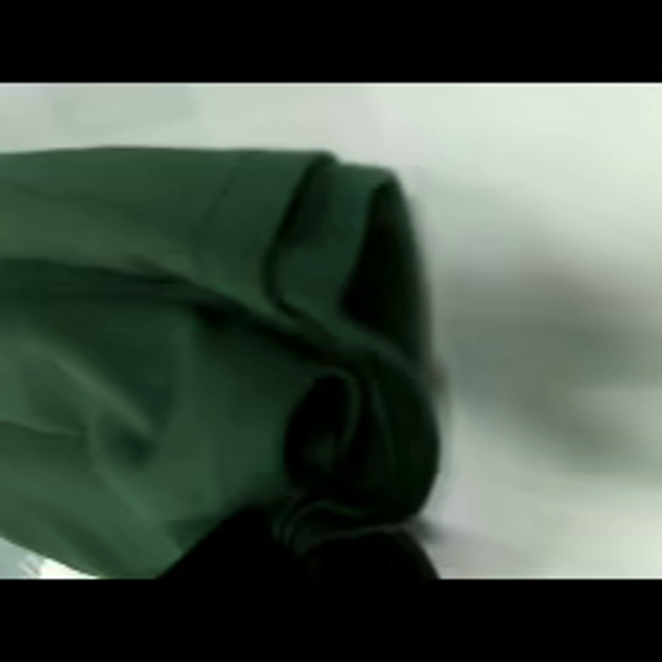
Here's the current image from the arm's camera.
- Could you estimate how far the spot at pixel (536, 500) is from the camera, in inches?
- Its depth is about 6.3 inches.
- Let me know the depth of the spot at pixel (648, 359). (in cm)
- I'd say 12.3 centimetres.
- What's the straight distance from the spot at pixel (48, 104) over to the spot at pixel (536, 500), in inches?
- 5.9 inches or so.
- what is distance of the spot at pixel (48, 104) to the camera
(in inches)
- The spot at pixel (48, 104) sits about 6.4 inches away.
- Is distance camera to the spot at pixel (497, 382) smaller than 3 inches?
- No
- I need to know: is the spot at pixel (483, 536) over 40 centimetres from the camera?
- No
